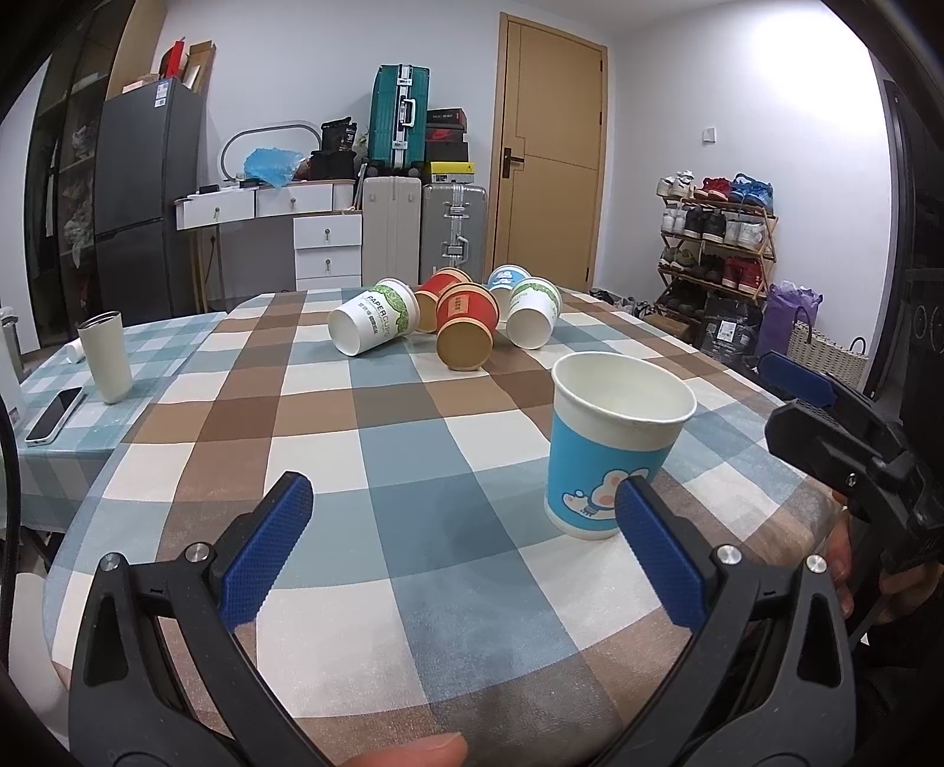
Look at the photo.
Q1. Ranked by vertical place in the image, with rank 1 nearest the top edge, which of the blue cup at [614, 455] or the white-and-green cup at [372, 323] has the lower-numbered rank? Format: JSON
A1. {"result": "the white-and-green cup"}

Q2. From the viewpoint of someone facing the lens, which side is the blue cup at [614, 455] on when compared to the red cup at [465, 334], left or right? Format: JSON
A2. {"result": "left"}

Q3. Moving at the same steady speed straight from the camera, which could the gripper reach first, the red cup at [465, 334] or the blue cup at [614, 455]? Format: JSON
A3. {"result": "the blue cup"}

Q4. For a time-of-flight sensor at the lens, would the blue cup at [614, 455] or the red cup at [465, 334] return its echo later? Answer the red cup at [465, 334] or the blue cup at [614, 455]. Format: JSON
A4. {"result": "the red cup"}

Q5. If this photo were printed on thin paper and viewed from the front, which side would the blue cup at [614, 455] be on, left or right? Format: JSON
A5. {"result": "right"}

